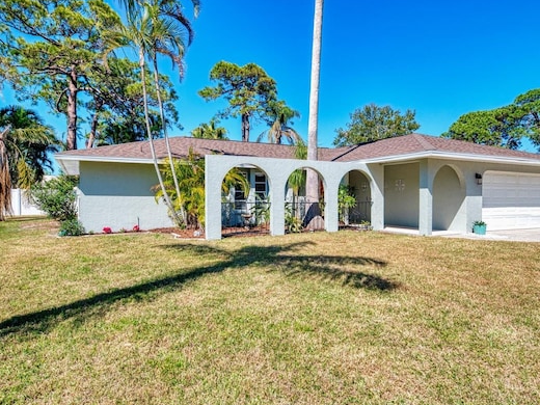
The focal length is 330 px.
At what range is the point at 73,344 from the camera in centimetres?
363

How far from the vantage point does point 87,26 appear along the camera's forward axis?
21.6m

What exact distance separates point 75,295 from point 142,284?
102 cm

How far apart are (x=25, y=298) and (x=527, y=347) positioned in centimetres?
669

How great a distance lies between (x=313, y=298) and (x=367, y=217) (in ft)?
39.5

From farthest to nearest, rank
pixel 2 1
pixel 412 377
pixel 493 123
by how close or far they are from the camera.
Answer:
pixel 493 123 > pixel 2 1 > pixel 412 377

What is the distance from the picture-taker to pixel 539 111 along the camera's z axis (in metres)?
34.6

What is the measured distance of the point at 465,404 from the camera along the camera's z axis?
8.54 ft

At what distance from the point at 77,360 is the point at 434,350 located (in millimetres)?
3608

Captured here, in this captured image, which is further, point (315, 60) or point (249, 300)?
point (315, 60)

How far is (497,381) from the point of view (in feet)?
9.53

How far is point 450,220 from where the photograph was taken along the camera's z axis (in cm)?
1364

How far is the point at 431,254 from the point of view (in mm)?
8397

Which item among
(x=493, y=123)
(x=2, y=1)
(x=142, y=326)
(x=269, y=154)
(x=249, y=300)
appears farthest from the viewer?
(x=493, y=123)

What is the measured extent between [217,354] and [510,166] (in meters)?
14.8

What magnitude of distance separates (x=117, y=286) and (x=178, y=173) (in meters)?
7.62

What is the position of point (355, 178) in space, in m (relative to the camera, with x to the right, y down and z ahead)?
(4.48, -1.28, 17.30)

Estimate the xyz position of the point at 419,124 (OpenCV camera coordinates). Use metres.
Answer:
(17.70, -9.31, 39.18)

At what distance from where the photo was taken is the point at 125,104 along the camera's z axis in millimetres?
25762

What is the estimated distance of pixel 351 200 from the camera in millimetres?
14510

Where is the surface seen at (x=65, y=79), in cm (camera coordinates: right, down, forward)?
(-1463, -884, 2401)

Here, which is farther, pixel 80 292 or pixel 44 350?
pixel 80 292

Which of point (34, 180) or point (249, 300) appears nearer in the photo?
point (249, 300)
